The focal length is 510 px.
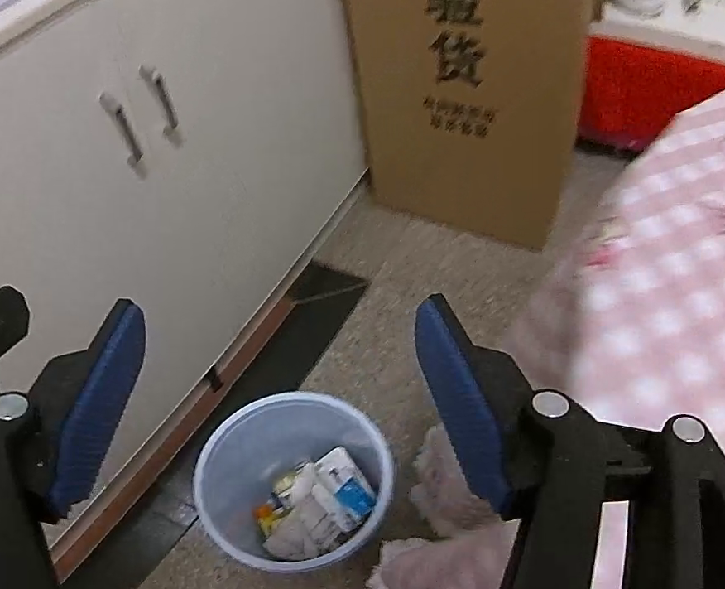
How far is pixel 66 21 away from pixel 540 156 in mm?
840

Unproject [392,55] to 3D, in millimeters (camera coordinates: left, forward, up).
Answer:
(-67, 892, 444)

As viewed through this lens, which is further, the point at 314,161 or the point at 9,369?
the point at 314,161

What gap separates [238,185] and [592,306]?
69.7cm

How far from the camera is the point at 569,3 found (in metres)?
0.671

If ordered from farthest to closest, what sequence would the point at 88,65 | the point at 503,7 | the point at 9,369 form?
the point at 503,7 > the point at 9,369 > the point at 88,65

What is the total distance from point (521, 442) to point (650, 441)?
2.7cm

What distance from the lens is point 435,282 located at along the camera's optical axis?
1.096 m

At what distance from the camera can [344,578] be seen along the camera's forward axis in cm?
74.5

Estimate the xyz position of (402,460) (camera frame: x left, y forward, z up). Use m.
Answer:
(-0.077, 0.868, -0.294)

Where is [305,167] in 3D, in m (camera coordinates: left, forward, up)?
(0.109, 0.965, 0.245)

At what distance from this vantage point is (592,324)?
19.3 centimetres

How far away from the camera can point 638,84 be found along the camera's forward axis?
1.036 meters

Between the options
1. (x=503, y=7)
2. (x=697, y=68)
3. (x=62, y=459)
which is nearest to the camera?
(x=62, y=459)

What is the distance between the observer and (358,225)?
1212mm

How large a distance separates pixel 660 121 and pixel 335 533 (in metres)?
1.155

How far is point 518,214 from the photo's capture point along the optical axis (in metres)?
1.060

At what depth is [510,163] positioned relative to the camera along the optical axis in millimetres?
972

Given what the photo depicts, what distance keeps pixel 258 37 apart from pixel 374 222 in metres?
0.588

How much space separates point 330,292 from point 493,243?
0.384 metres

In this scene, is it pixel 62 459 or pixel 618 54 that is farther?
pixel 618 54

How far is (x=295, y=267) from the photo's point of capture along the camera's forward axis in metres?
1.107
